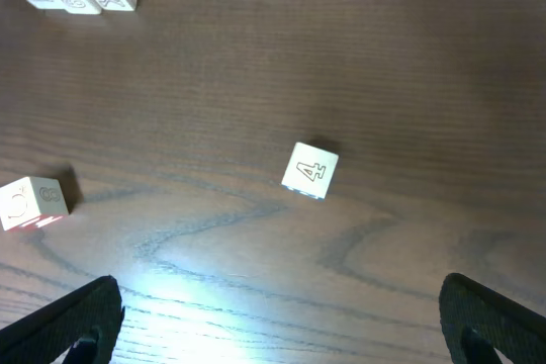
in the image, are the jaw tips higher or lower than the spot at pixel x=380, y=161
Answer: Lower
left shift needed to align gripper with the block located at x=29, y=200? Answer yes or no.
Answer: Yes
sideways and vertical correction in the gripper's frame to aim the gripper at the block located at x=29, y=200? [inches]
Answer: left: 6.9 / down: 1.5
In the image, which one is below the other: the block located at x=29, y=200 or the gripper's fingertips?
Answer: The gripper's fingertips
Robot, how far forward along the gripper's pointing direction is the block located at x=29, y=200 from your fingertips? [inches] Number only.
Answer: 5.1
